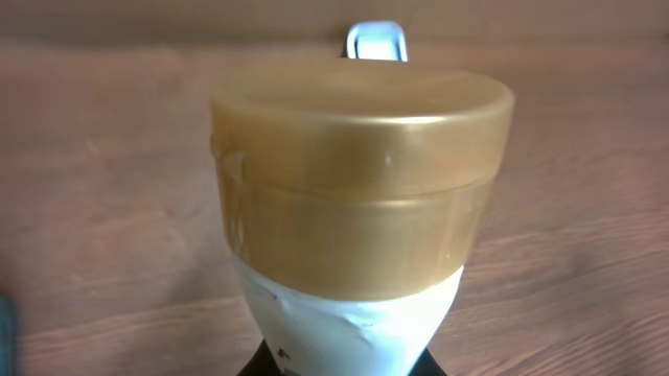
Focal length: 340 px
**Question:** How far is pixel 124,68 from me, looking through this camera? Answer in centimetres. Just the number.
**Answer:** 48.4

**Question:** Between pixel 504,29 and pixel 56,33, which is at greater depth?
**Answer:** pixel 504,29

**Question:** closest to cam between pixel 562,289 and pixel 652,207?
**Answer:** pixel 562,289

